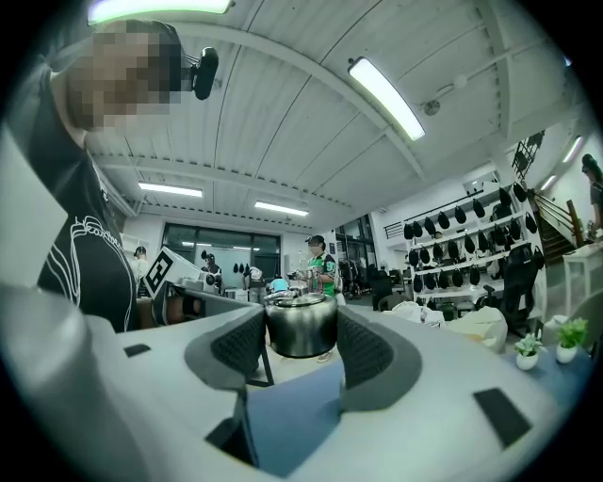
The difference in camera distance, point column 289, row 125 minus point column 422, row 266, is -0.3 m.
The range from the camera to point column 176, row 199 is 2.6 m.
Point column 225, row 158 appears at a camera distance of 1.8 m.
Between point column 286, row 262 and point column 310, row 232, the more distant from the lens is point column 310, row 232.
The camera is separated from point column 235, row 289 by 3.5 m.
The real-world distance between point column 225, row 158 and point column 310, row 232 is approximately 3.6 m.
